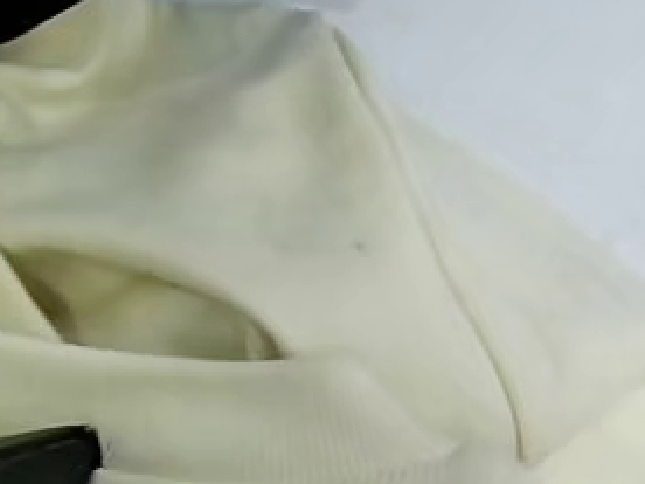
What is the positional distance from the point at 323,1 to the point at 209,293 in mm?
108

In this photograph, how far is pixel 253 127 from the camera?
0.15 metres

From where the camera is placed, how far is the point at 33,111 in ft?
0.47

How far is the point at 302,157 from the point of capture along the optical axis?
0.15 meters

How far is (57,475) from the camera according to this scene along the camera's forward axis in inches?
3.54

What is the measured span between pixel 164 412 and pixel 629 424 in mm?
97

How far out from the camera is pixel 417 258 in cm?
14.4

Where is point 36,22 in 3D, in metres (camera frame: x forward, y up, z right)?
(0.152, 0.038, -0.050)

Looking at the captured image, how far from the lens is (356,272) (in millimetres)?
138

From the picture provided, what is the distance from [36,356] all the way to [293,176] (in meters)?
0.06

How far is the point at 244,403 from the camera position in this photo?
11.2 centimetres

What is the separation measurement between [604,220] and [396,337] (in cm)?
8.3

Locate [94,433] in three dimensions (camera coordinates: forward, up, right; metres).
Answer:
(0.098, -0.026, -0.030)

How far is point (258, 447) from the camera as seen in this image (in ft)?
0.35

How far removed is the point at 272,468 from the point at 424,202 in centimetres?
7.0

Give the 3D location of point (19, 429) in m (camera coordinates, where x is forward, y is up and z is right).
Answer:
(0.106, -0.027, -0.043)

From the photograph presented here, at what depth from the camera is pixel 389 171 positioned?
154mm

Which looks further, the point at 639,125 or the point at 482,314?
the point at 639,125

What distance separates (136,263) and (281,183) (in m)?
0.03
